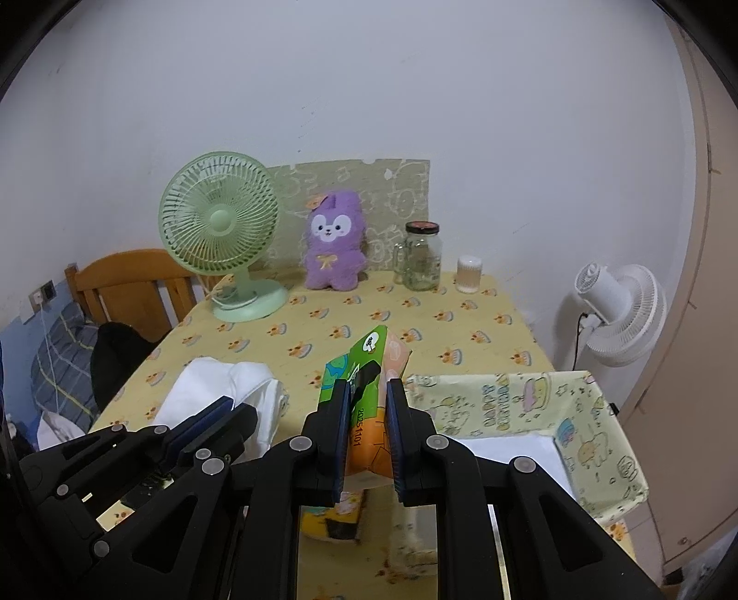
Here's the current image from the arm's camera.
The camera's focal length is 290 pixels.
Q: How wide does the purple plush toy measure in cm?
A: 11.7
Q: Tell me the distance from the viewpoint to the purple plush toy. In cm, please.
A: 58.7
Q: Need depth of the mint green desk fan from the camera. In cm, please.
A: 37.8
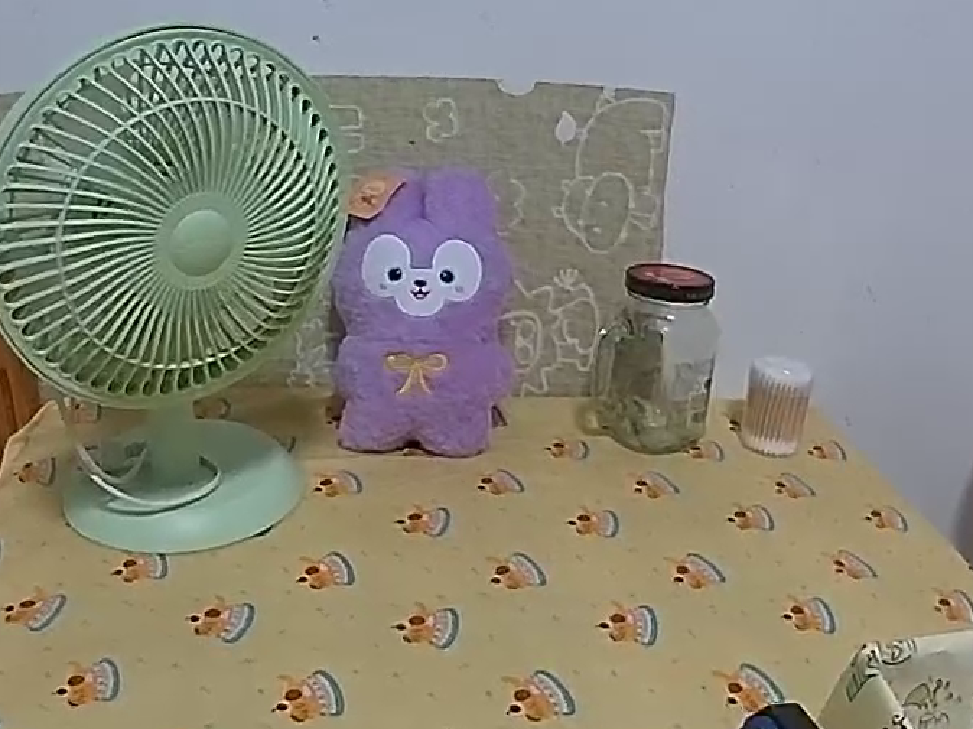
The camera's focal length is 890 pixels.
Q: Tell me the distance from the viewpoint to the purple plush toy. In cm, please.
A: 65.7
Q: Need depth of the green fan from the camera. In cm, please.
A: 43.4
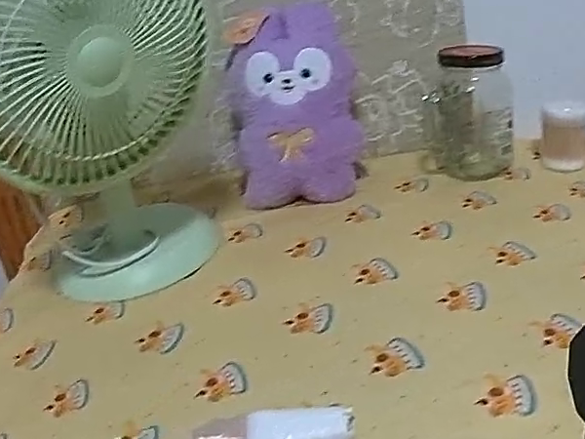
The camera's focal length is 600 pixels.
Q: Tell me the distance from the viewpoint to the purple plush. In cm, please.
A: 59.0
